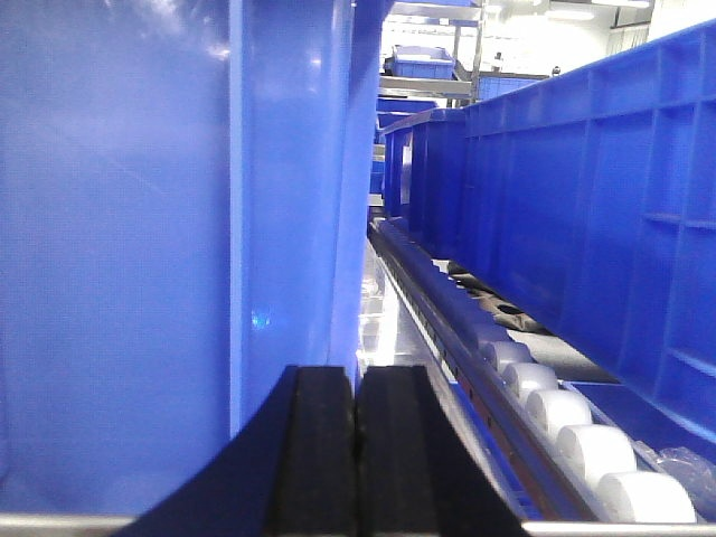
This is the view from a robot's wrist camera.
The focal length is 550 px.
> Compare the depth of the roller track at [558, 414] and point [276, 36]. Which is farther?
It's the roller track at [558, 414].
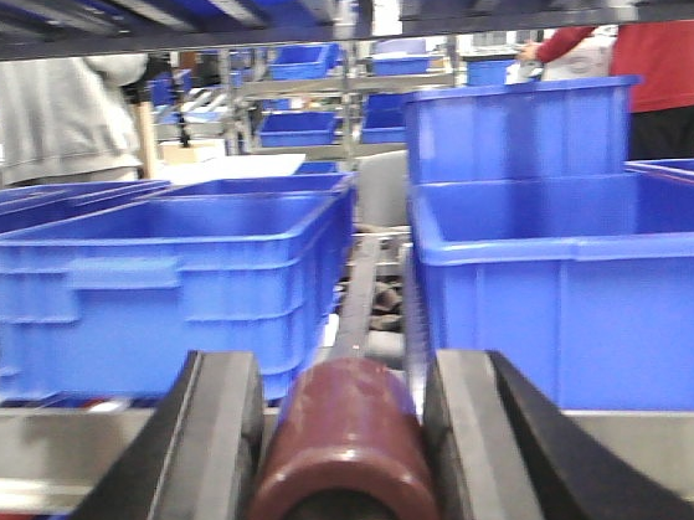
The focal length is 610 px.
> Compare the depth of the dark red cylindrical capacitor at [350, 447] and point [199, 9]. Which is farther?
It's point [199, 9].
